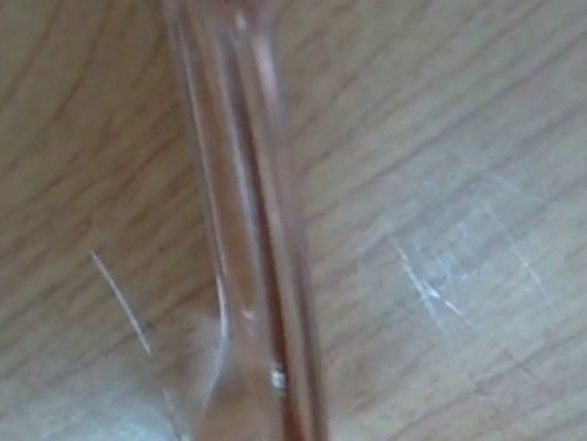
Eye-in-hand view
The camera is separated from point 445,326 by 11 centimeters.
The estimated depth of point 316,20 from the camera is 9 centimeters.
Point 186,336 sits 10 centimeters from the camera.
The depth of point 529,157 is 10 centimeters.
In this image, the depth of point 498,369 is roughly 11 centimeters.
